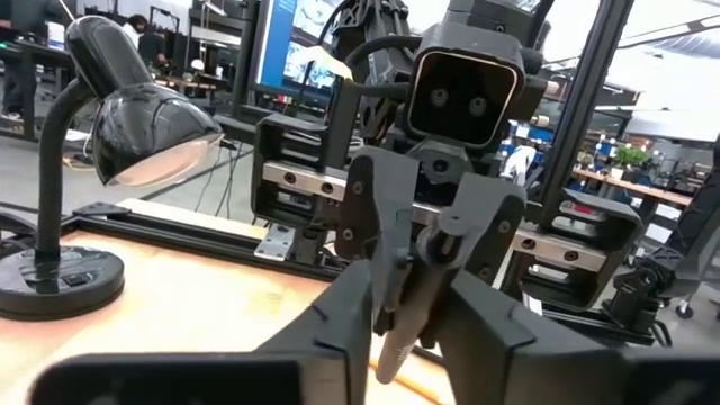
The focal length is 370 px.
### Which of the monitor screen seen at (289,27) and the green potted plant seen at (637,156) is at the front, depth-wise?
The monitor screen is nearer the lens.

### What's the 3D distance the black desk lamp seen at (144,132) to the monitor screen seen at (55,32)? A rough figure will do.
My estimate is 436cm.

